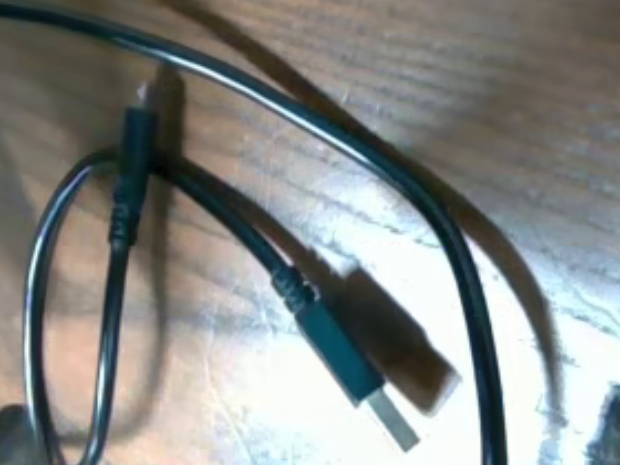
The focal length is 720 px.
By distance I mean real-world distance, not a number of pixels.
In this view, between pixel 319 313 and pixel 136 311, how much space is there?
0.188 ft

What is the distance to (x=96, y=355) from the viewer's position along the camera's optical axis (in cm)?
19.0

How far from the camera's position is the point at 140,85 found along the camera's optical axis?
0.531 feet

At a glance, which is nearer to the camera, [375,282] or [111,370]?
[375,282]

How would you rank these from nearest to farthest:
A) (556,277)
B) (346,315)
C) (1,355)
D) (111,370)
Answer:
(556,277), (346,315), (111,370), (1,355)

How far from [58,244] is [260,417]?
2.76 inches

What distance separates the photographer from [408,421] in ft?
0.485

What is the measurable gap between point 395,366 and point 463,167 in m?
0.044

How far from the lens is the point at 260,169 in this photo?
0.152m

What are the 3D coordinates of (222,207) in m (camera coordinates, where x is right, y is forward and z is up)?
(-0.019, 0.157, 0.006)

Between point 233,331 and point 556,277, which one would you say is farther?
point 233,331

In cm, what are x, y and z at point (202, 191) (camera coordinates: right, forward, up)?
(-2.4, 15.9, 0.9)

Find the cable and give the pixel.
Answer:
(477, 353)

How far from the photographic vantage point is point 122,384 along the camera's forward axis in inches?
7.37

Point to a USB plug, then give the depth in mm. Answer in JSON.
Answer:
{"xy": [344, 353], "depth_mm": 140}

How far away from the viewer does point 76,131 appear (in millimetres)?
175

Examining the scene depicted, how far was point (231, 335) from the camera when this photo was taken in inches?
6.53

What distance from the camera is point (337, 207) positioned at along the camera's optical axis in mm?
145
